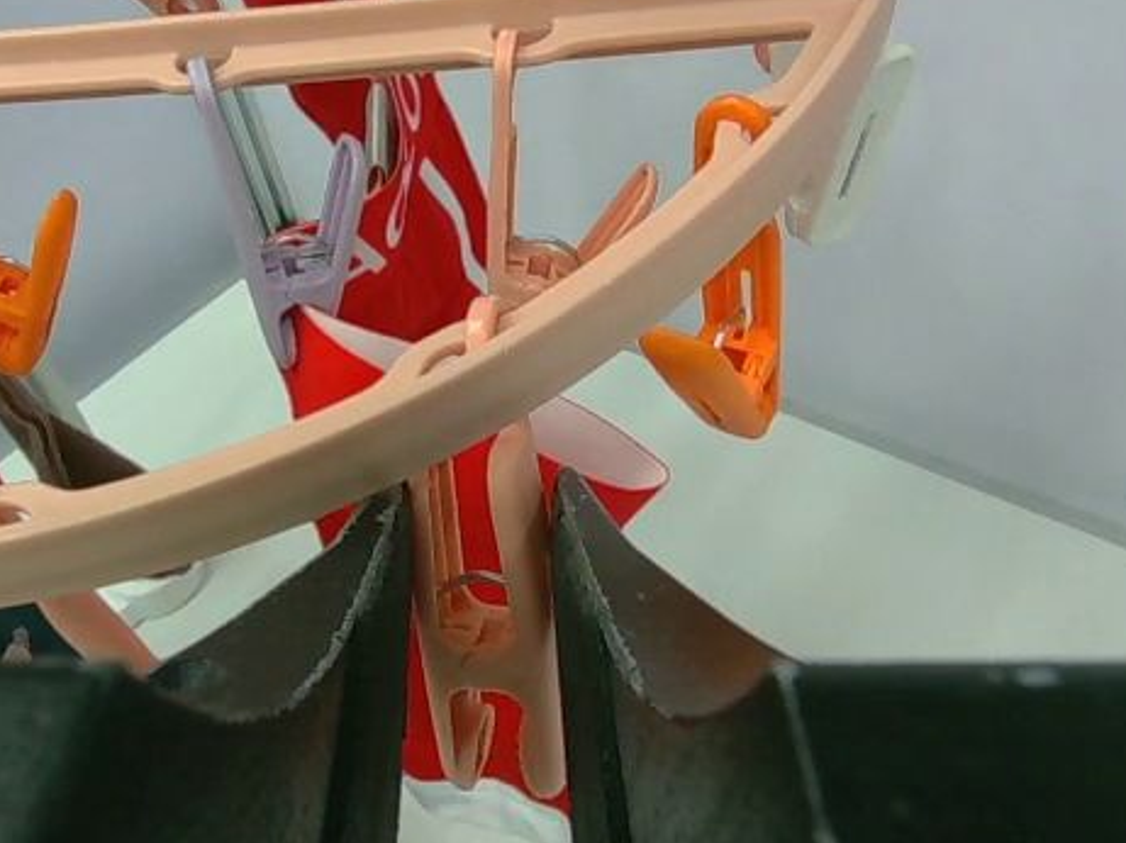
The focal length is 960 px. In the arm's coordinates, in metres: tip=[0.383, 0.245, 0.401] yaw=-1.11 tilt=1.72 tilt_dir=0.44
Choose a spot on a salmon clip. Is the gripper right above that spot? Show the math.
Salmon clip: pixel (486, 624)
Where the gripper would land: below the picture
Error right in the picture ≈ -0.001 m
Error up in the picture ≈ -0.020 m, ignoring height (the point only appears above the landing spot because of the viewpoint)
Picture right, in the arm's axes = (cos(yaw), sin(yaw)) = (cos(-1.11), sin(-1.11)) = (0.445, -0.896)
Picture up, in the arm's axes = (-sin(yaw), cos(yaw)) = (0.896, 0.445)
Move = error right * picture right + error up * picture up = -0.001 * (0.445, -0.896) + (-0.020) * (0.896, 0.445) = (-0.018, -0.008) m
New position = tip + move = (0.383, 0.245) + (-0.018, -0.008) = (0.365, 0.237) m
Length of the move = sqrt((-0.018)^2 + (-0.008)^2) = 0.01970 m
Lined up (within 0.02 m)? 0.01970 < 0.02, so yes
